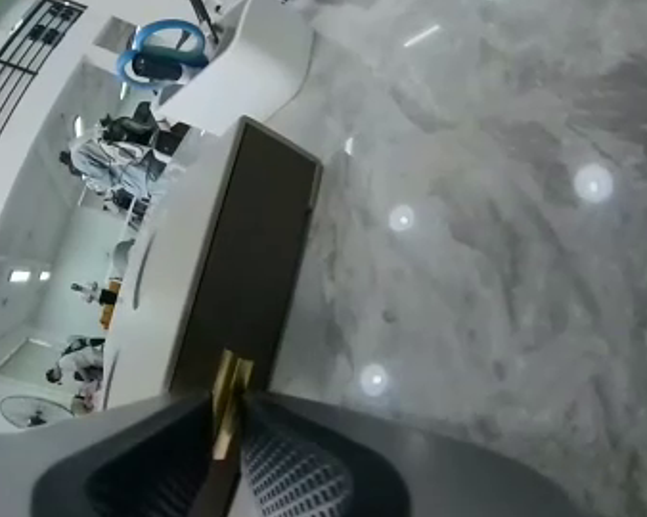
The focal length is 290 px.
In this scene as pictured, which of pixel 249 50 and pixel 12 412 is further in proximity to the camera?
pixel 12 412

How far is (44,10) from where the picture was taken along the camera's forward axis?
7.502 feet

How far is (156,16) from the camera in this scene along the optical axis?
9.311 feet

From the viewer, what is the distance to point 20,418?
1.453 meters

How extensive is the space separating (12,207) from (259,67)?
14.747 feet

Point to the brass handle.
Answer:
(226, 385)

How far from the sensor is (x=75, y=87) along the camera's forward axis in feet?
9.285

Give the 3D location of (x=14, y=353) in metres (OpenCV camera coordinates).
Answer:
(-5.645, 1.961, 3.269)

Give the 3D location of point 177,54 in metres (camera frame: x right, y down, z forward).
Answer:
(-0.104, -0.161, 0.174)

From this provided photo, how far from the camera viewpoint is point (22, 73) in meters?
2.092

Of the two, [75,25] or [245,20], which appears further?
[75,25]

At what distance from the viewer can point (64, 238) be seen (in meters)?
4.765

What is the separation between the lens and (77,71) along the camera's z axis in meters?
2.645

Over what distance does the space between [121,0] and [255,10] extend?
4890 mm

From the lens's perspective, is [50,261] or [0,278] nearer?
[0,278]

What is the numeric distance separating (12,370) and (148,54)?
586.8 centimetres

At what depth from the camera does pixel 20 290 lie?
347.9 centimetres

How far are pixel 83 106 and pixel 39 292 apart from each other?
4.268 metres
